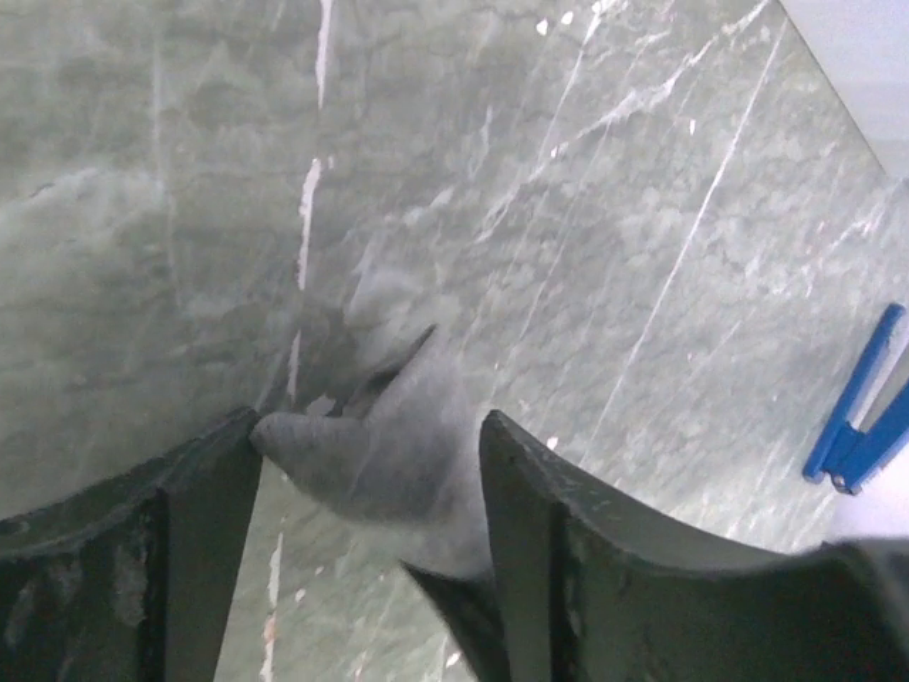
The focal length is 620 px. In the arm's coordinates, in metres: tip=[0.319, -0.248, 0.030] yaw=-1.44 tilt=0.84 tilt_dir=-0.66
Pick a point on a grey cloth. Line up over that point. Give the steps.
Grey cloth: at (379, 461)
Going straight down, the gripper lands at: (322, 392)
Offset right in the image ≈ 0.008 m
Offset up in the image ≈ -0.017 m
Image right, in the arm's axes = (cos(yaw), sin(yaw)) = (cos(-1.44), sin(-1.44)) = (0.130, -0.991)
Image up, in the arm's axes = (-sin(yaw), cos(yaw)) = (0.991, 0.130)
Move = offset right × image right + offset up × image up = 0.008 × (0.130, -0.991) + (-0.017) × (0.991, 0.130) = (-0.016, -0.010) m
New position = tip + move = (0.319, -0.248) + (-0.016, -0.010) = (0.303, -0.258) m
Length of the move = √((-0.016)² + (-0.010)²) = 0.019 m
Lined up before moving (within 0.02 m)? 0.019 < 0.02, so yes
